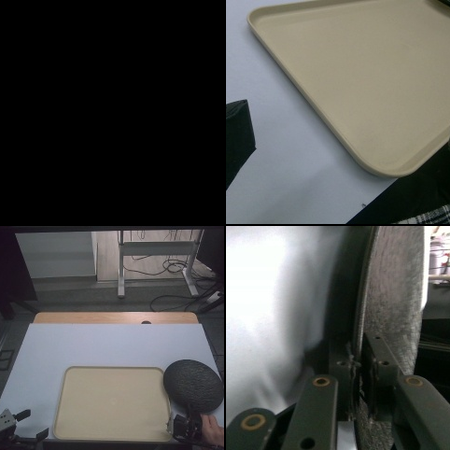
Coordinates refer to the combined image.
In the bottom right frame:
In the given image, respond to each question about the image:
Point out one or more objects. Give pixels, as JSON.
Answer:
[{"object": "plate", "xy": [394, 296]}]

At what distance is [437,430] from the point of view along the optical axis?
50 mm

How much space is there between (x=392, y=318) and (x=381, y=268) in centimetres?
4.5

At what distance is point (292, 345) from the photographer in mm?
97

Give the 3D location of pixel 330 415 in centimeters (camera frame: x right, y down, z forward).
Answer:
(-0.2, 2.1, 5.5)

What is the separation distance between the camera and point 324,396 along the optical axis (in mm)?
63

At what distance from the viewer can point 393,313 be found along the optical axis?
18.7cm

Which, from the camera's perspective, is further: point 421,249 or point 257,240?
point 421,249

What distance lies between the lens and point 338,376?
0.257 feet

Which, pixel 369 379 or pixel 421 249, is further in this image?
pixel 421 249

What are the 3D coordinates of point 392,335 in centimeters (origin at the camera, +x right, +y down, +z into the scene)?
(4.9, -0.2, 18.1)

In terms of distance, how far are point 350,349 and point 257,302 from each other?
45 mm

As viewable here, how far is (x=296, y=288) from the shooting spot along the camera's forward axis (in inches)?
3.59

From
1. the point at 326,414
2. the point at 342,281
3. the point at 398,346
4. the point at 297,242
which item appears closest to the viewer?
the point at 326,414

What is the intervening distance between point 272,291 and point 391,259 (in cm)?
13.6

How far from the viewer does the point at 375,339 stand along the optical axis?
0.102 m

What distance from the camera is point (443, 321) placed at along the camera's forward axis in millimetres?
1351

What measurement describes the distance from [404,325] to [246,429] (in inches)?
6.53
